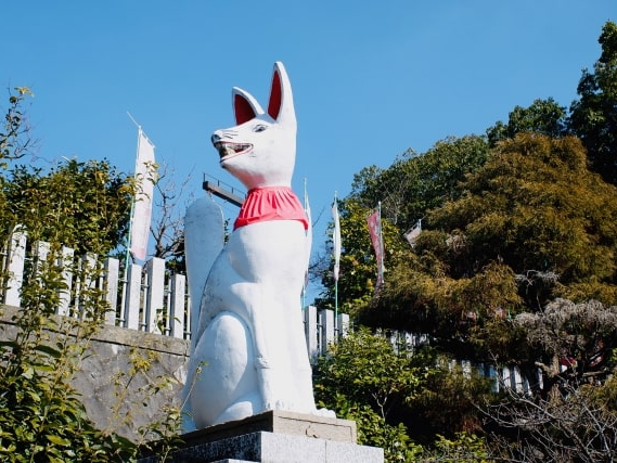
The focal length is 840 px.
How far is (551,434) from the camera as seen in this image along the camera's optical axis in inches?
396

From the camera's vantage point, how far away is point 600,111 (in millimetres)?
19613

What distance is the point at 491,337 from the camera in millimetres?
10857

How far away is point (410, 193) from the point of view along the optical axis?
25.0m

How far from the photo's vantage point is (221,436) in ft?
15.4

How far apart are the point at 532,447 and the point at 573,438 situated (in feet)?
5.08

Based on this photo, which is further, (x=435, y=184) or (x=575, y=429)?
(x=435, y=184)

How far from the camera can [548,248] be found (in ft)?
37.5

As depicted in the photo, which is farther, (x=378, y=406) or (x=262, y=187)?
(x=378, y=406)

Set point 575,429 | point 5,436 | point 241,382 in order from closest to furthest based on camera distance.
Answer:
1. point 5,436
2. point 241,382
3. point 575,429

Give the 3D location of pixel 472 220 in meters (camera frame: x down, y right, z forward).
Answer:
(-0.16, 2.44, 12.42)

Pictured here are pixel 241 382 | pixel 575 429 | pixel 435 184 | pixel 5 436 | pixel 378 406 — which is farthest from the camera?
pixel 435 184

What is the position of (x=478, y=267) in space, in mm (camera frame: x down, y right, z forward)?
(515, 2452, 12013)

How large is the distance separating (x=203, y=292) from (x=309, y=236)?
0.82 meters

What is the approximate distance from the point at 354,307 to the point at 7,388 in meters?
10.4

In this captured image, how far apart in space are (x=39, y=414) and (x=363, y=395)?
7.22m

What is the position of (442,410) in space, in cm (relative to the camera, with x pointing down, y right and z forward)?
(230, 173, 1072)

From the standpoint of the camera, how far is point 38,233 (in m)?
4.92

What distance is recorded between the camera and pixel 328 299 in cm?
1970

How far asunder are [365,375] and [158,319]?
5738 mm

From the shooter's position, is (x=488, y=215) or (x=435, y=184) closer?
(x=488, y=215)

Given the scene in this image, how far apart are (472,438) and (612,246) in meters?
3.91

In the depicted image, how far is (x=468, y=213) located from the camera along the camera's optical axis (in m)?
12.4
